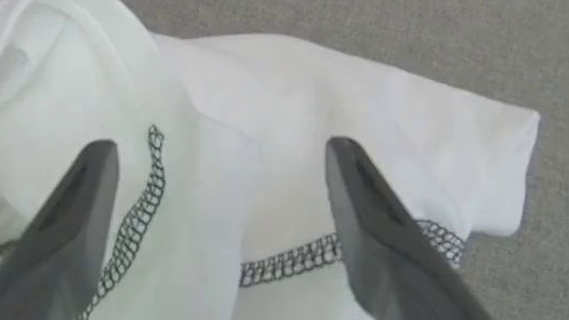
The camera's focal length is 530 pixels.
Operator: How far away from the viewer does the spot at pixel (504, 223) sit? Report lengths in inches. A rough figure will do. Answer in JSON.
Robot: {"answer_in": 8}
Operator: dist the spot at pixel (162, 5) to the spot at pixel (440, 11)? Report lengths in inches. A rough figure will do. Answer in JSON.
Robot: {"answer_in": 6}
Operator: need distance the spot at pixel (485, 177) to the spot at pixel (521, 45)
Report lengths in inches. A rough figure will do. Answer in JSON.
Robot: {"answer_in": 4}
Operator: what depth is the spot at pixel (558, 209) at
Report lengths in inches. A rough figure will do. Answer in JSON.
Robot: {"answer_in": 9}
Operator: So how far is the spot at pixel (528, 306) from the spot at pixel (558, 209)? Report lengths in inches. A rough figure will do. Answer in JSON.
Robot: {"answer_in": 2}
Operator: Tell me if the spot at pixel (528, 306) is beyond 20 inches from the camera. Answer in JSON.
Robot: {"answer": false}
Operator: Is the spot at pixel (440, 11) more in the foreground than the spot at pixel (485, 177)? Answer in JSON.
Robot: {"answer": false}
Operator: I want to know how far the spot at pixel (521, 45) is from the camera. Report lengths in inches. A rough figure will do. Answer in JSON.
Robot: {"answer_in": 11}
